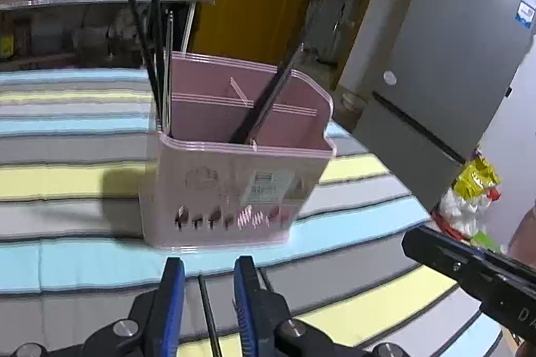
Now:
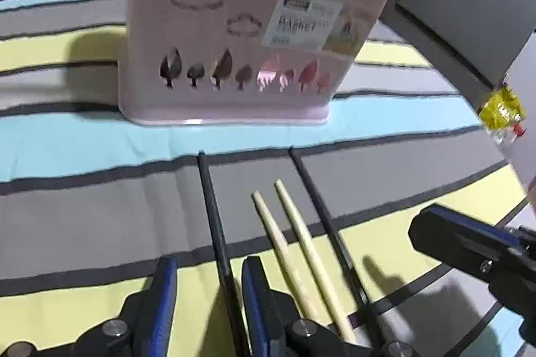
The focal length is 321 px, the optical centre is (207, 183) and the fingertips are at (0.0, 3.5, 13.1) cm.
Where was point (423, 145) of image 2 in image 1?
[365, 250]
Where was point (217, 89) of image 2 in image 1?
[210, 229]
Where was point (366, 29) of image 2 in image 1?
[313, 182]
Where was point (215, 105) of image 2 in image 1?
[209, 237]
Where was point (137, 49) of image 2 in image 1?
[161, 207]
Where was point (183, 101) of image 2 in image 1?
[188, 236]
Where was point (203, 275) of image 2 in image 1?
[203, 349]
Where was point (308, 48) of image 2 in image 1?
[272, 201]
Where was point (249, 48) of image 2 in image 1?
[232, 204]
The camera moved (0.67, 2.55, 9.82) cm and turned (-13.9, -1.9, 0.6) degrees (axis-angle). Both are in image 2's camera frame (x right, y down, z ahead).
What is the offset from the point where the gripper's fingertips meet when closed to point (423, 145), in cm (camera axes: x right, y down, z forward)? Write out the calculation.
Match in image 1: (365, 250)
Lens distortion: too large to triangulate
Depth by eye ≈ 22.2 cm
Right of the camera ≈ 18.0 cm
Down from the camera ≈ -3.2 cm
Offset = (right, down, depth) − fingertips = (18.0, -3.2, 22.2) − (0.0, 3.5, 13.1) = (18.0, -6.7, 9.1) cm
Between the fingers? no
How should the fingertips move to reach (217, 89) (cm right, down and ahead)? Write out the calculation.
Match in image 1: (210, 229)
Lens distortion: small
Without the rotation = (210, 229) rotated by (13.9, 1.9, -0.6) degrees = (221, 151)
Disparity in y = 151 − 89 = 62 px
Pixels from centre = 151 − 183 = -32 px
Depth = (focal length × move down − pixels from centre × move ahead) / disparity = (321 × 2.55 − (-32) × 9.82) / 62 = (818.55 − (-314.24)) / 62 = 1132.79 / 62 = 18.3 cm
Right of the camera ≈ 0.6 cm
Down from the camera ≈ -5.5 cm
Offset = (right, down, depth) − fingertips = (0.6, -5.5, 18.3) − (0.0, 3.5, 13.1) = (0.6, -9.0, 5.2) cm
Between the fingers? no
